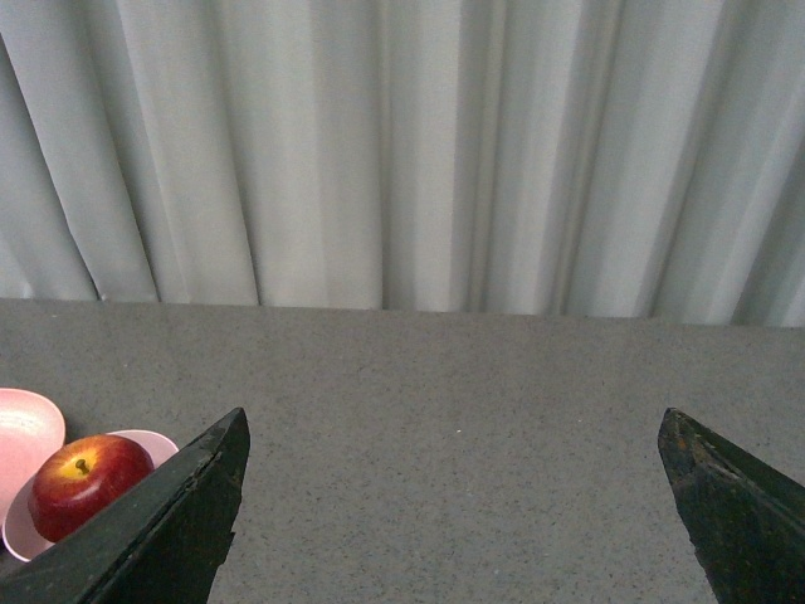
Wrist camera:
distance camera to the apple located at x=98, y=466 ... 35.3 centimetres
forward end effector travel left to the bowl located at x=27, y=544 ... 14.8 centimetres
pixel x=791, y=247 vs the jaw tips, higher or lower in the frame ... higher
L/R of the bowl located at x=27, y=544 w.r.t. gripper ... left
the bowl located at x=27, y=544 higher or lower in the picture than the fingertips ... lower
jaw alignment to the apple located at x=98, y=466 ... left 22.6 centimetres and down 20.5 centimetres
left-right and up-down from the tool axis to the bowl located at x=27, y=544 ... left 28.0 centimetres and down 25.7 centimetres
